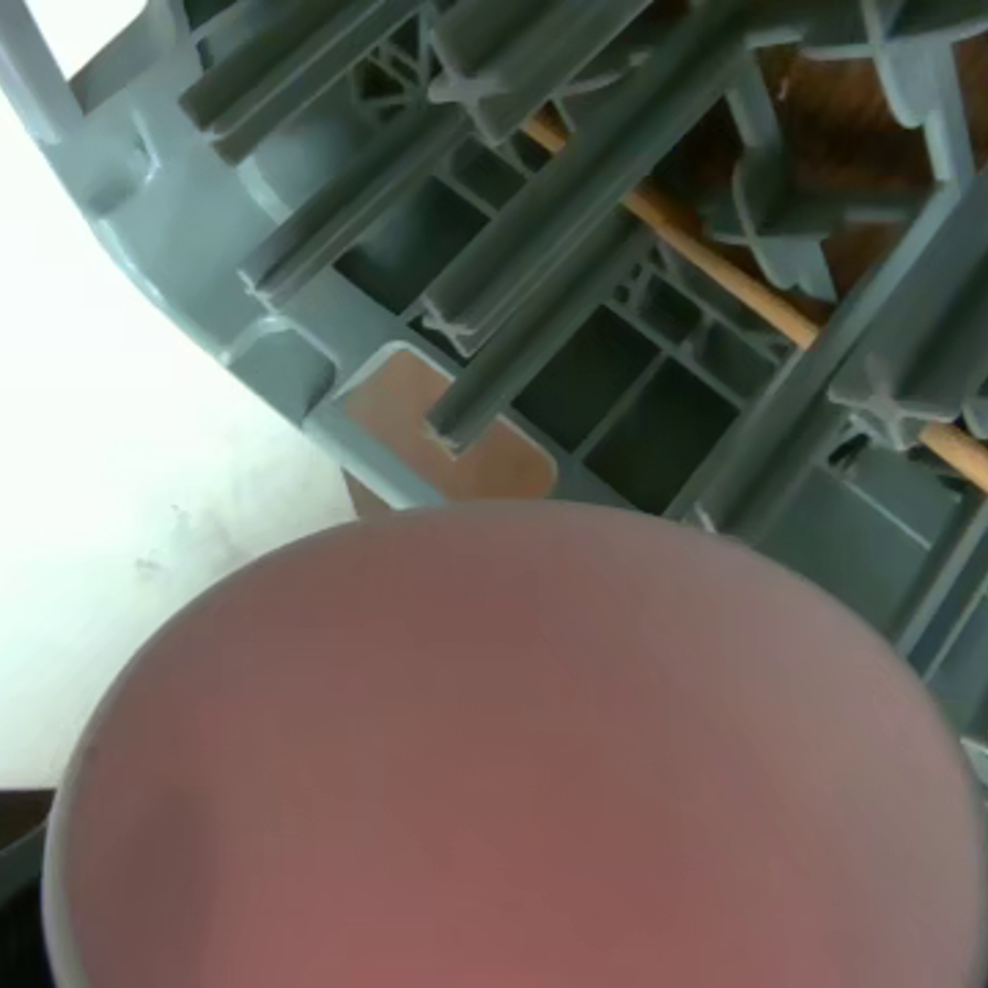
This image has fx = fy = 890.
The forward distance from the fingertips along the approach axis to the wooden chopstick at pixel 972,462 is 10.0 cm.
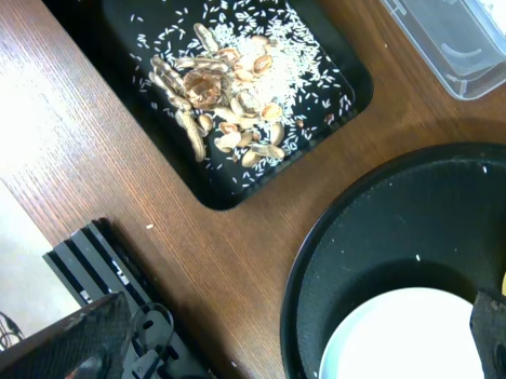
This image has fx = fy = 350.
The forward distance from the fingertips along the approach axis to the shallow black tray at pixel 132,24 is 30.3 cm.
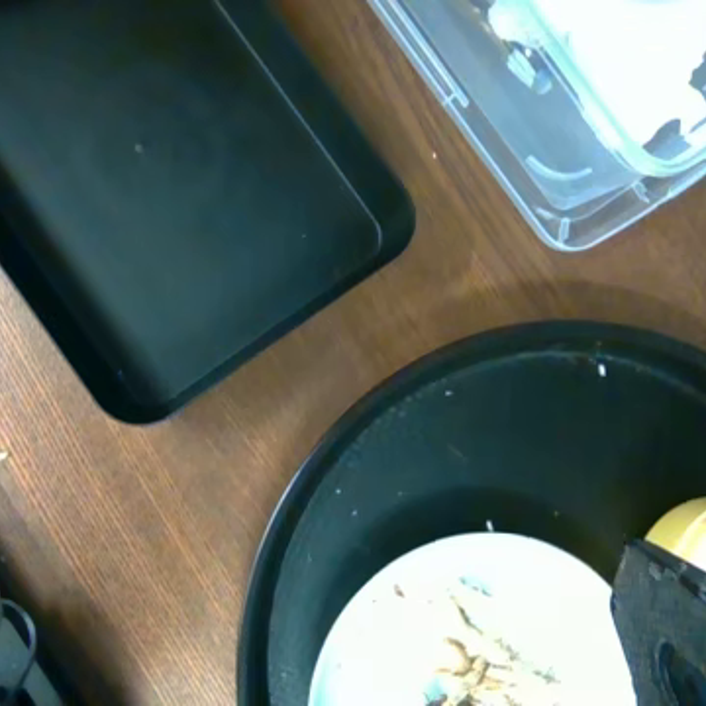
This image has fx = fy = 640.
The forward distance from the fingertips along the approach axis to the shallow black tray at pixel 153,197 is 28.8 cm.
